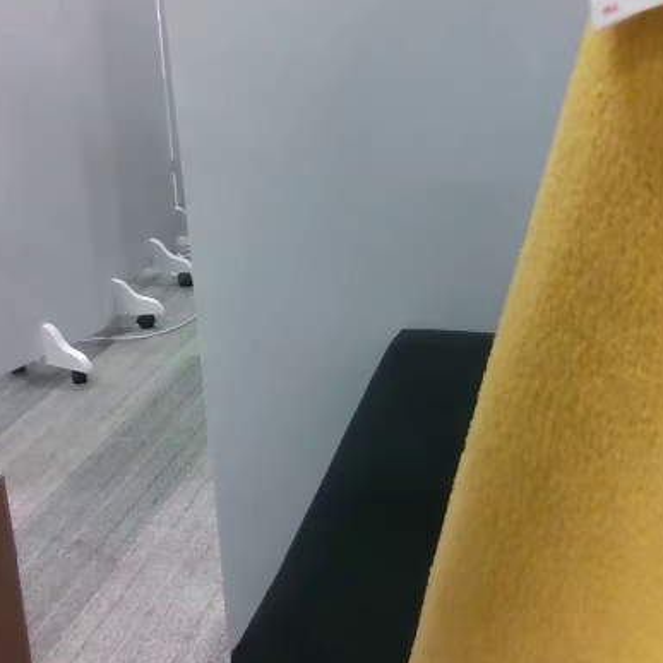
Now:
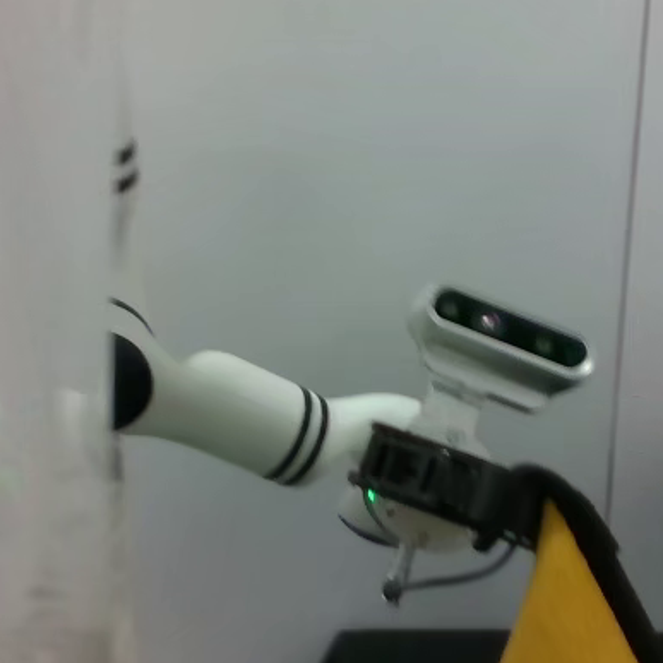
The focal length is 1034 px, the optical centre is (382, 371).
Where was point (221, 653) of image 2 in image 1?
[285, 352]
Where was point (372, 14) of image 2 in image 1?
out of view
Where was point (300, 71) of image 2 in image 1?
out of view
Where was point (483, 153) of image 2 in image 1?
out of view
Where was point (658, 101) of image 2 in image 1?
out of view
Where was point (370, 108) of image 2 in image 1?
out of view
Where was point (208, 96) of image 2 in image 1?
out of view
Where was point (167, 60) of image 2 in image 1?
out of view
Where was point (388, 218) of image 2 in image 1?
out of view
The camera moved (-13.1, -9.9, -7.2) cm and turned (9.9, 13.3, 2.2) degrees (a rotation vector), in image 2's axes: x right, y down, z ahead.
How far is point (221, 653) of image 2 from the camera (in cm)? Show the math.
Match in image 1: (285, 352)
Lens distortion: small
Corrected for the turn = (285, 352) rotated by (-9.9, -13.3, -2.2) degrees = (32, 545)
Disparity in x = 32 - 221 = -189 px
Pixels from centre = 32 - 382 = -350 px
Depth = (focal length * move right - pixels from centre * move ahead) / disparity = (1034 * (-13.1) - (-350) * (-7.2)) / (-189) = (-13545.4 - 2520) / (-189) = -16065.4 / (-189) = 85.0 cm
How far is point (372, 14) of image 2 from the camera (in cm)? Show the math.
Match in image 1: out of view, so can't triangulate
Estimated depth ≈ 72.9 cm
